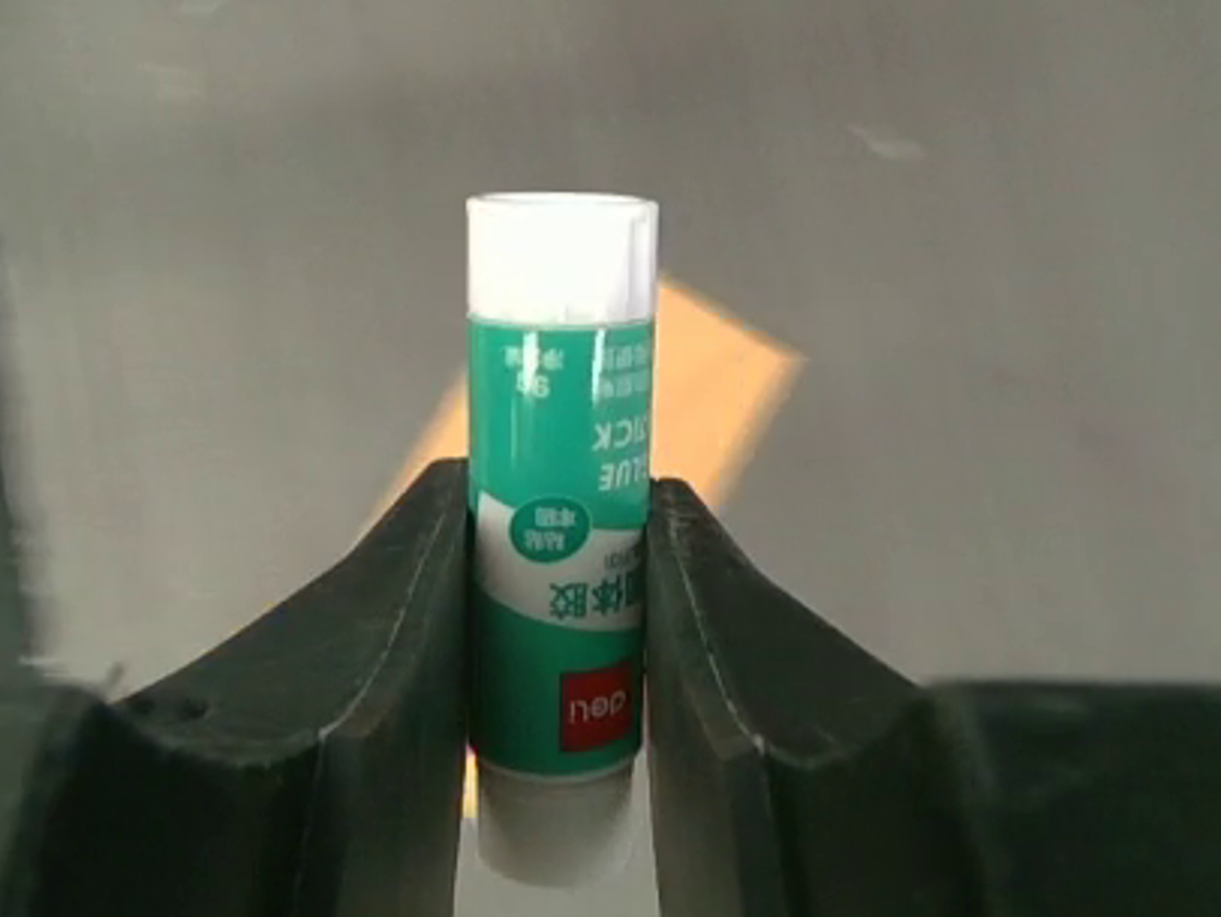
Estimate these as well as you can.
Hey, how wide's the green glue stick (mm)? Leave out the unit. 18
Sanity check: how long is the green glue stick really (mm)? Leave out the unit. 72
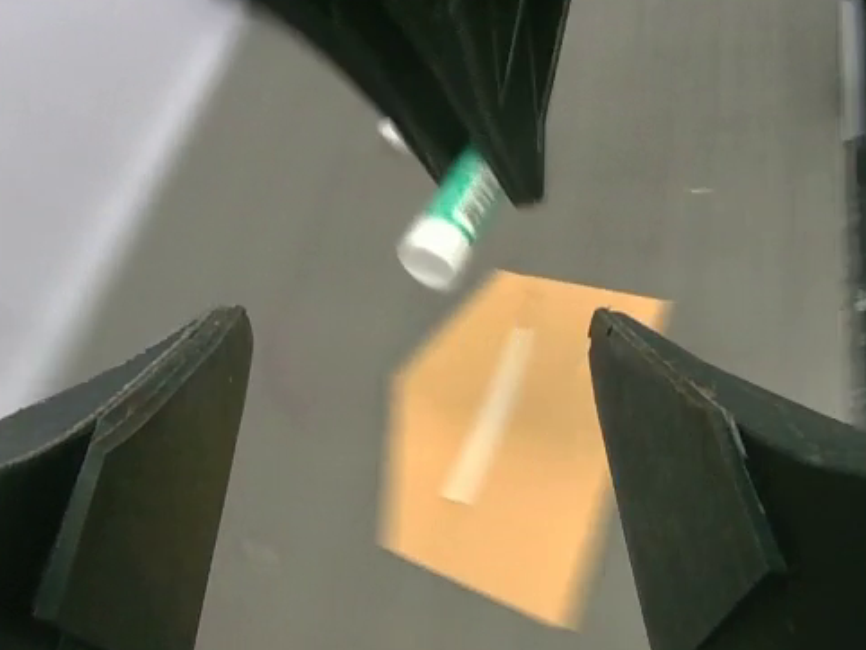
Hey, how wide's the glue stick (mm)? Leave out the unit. 18
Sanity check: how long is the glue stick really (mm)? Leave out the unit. 43
